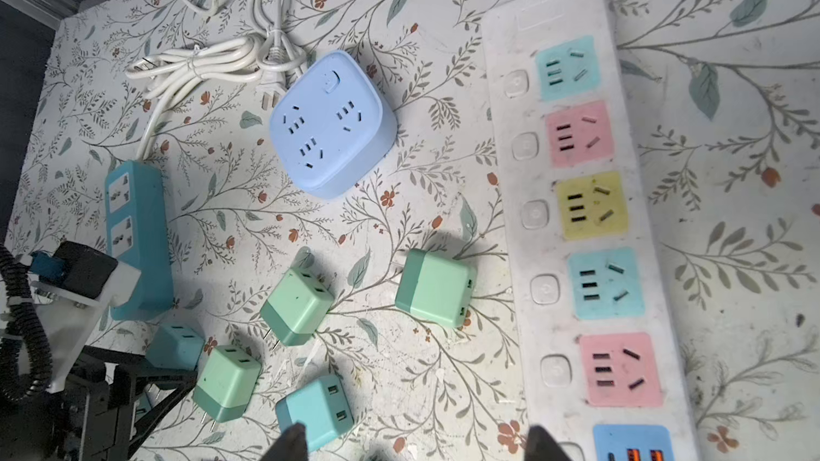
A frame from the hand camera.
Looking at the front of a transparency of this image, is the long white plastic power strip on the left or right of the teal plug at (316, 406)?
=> right
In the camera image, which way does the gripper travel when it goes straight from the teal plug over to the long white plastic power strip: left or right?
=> right
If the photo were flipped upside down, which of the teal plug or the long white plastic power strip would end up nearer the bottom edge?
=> the long white plastic power strip
